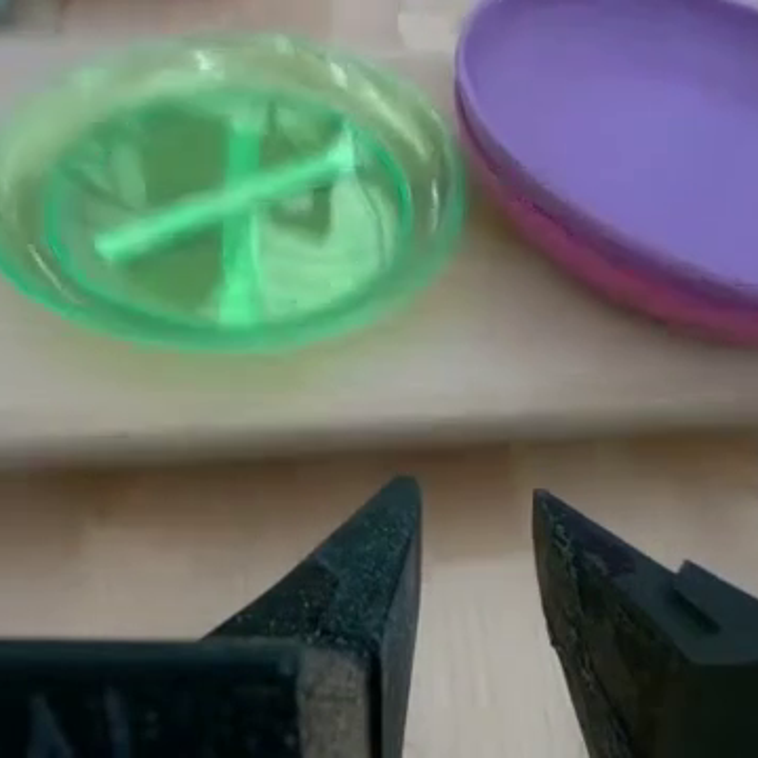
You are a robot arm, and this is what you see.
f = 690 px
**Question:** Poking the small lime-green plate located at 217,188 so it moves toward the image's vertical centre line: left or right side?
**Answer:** left

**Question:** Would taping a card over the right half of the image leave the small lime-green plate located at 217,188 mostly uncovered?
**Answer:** yes

